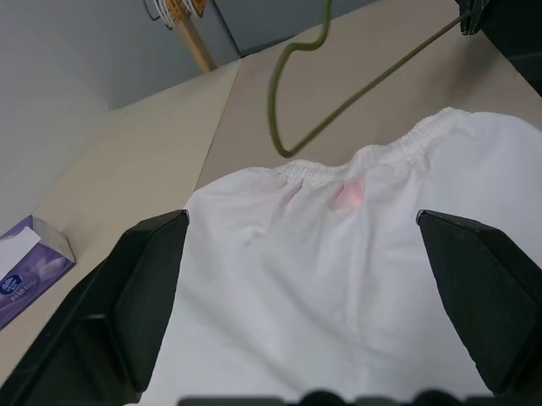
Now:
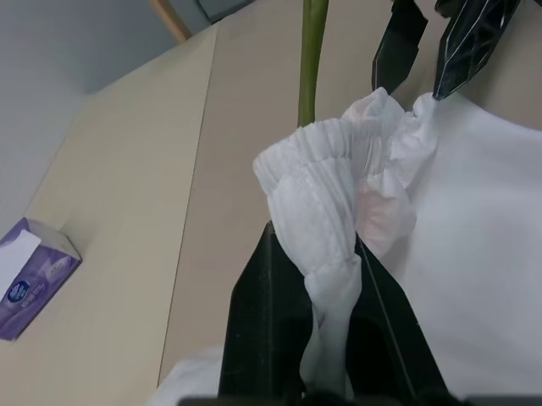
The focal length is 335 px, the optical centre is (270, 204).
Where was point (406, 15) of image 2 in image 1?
moved
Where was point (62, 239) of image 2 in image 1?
[61, 241]
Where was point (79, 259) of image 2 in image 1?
[73, 261]
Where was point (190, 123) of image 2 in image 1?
[199, 148]
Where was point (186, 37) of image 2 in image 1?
[210, 69]
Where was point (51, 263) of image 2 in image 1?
[46, 262]
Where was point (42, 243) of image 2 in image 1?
[41, 241]
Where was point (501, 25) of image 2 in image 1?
moved
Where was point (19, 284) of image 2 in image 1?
[13, 278]
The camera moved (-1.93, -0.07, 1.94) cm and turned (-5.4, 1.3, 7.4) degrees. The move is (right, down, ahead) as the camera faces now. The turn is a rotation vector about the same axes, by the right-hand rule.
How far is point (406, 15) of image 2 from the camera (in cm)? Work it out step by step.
Match in image 1: it moved, so can't triangulate
Estimated depth ~ 23.9 cm
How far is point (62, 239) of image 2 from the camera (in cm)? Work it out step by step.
Match in image 1: (61, 241)
Lens distortion: small
Without the rotation = (61, 241) rotated by (5.4, -1.3, -7.4) degrees = (57, 237)
Parallax in x = 57 - 62 = -5 px, too small to triangulate
Estimated depth ~ 45.3 cm
